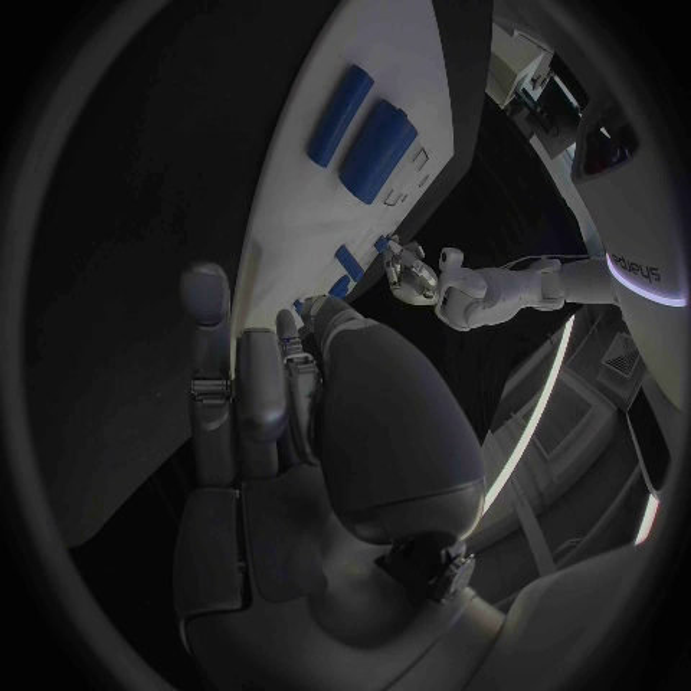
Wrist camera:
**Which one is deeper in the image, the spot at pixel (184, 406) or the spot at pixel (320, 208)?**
the spot at pixel (184, 406)

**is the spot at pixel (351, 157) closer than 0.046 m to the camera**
no

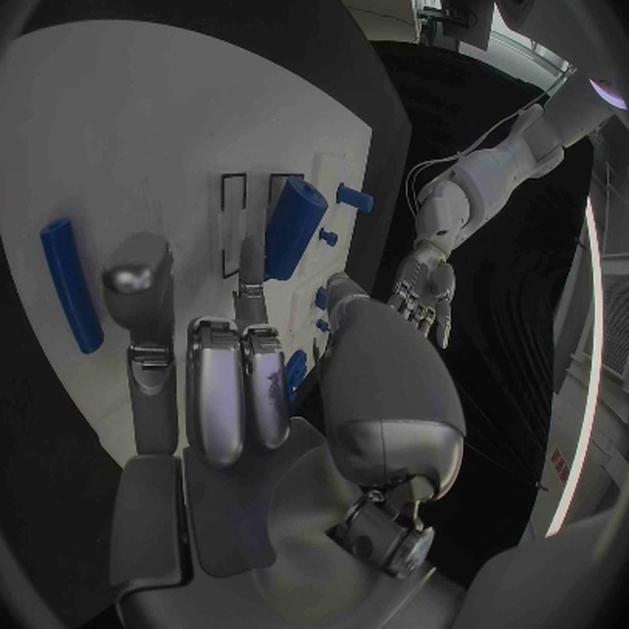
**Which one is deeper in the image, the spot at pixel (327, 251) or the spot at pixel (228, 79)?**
the spot at pixel (327, 251)

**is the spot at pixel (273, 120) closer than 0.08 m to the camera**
no

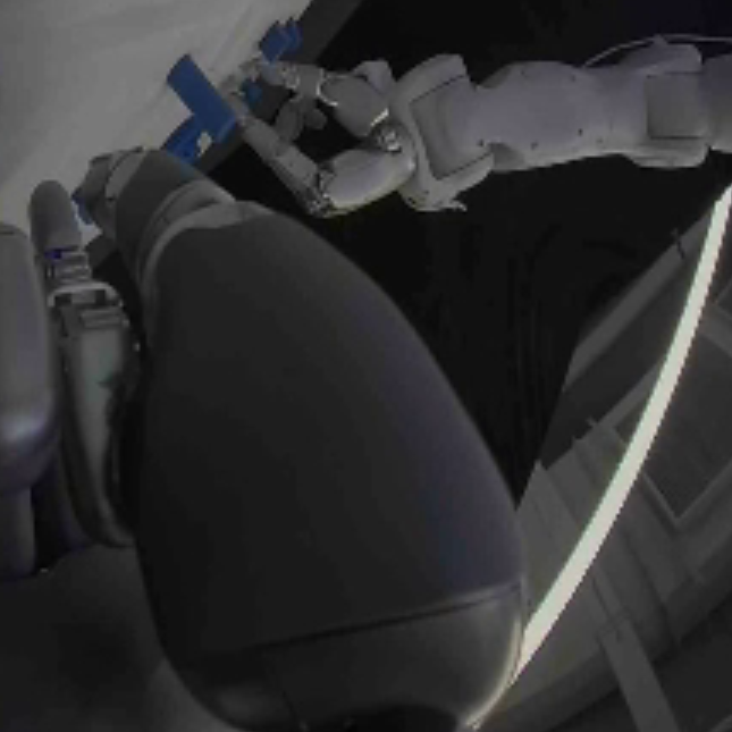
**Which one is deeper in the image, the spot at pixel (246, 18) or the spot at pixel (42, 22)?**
the spot at pixel (246, 18)

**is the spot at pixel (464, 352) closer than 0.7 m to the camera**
no

